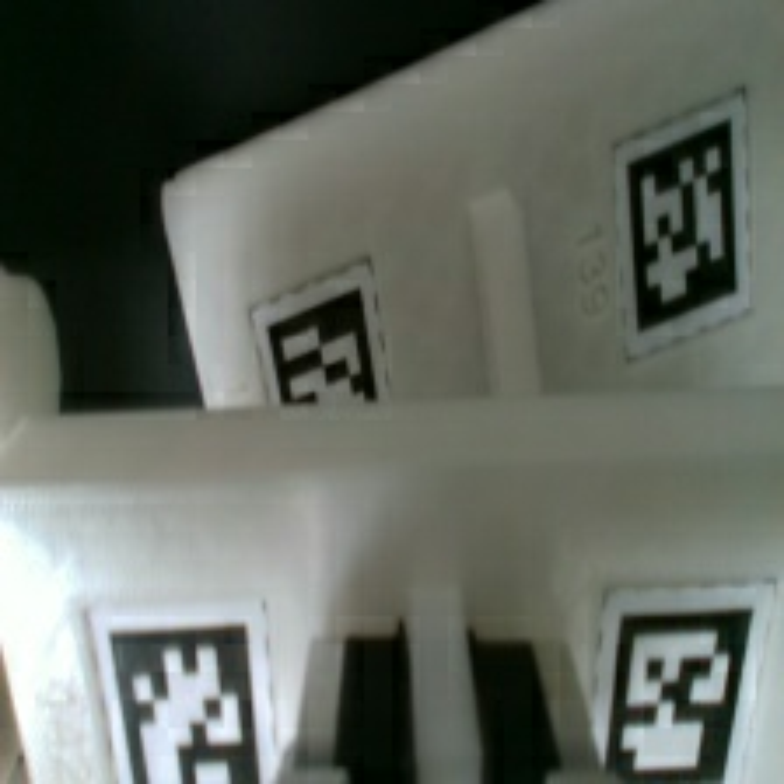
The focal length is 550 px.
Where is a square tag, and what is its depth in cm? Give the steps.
Location: (680, 187)
Edge pixels: (617, 225), (747, 225)
Apparent span = 747 - 617 = 130 px
True span: about 2.5 cm
Distance = focal length * true span / apparent span = 550 * 2.5 / 130 = 10.6 cm
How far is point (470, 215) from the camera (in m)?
0.109
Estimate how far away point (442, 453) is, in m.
0.072
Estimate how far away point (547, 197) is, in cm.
10.8
